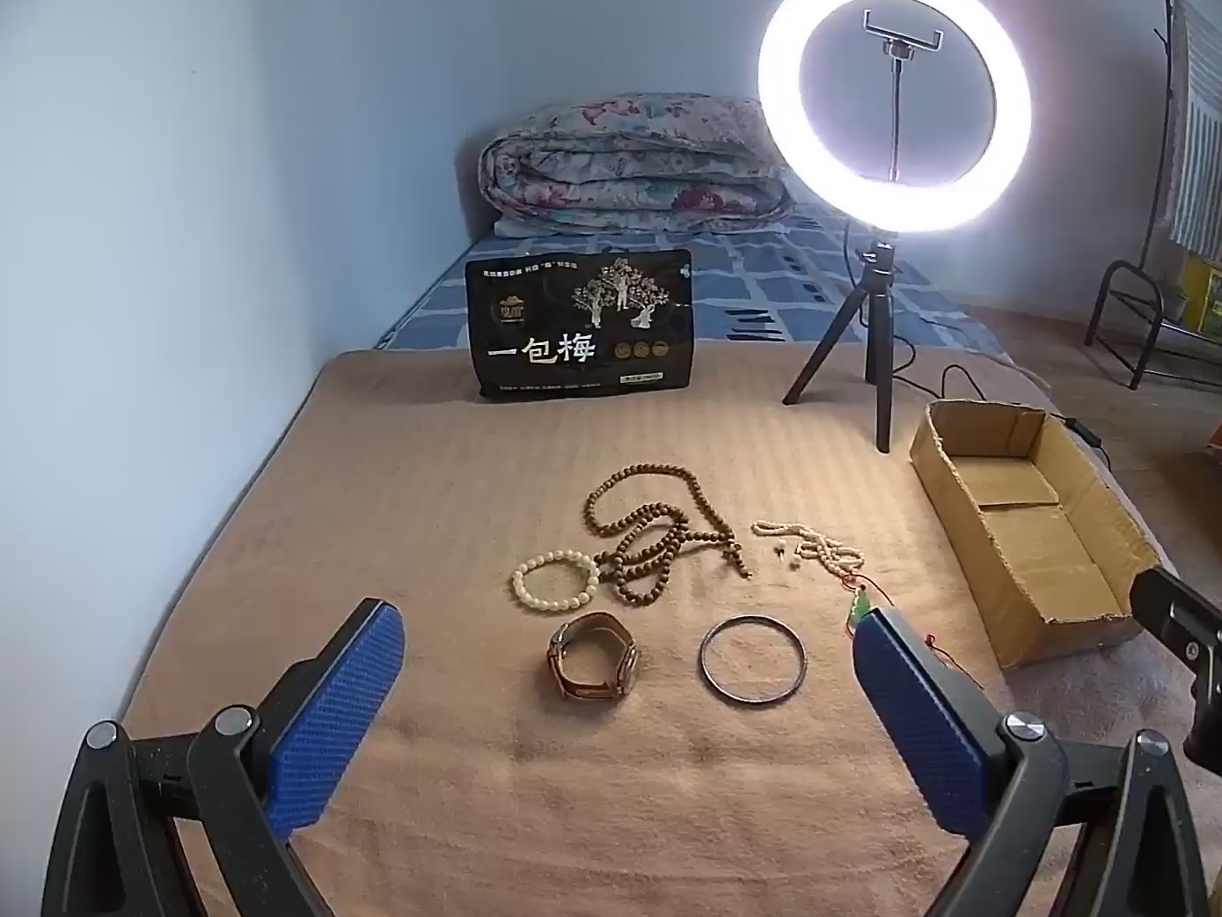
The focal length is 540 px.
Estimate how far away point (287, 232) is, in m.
0.531
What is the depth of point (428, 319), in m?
0.830
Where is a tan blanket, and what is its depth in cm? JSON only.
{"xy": [769, 853], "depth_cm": 22.8}
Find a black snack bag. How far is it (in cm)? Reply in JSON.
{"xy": [554, 325], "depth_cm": 55.3}
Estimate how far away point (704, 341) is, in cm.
69.2
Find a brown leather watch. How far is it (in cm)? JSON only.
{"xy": [598, 622], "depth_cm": 35.0}
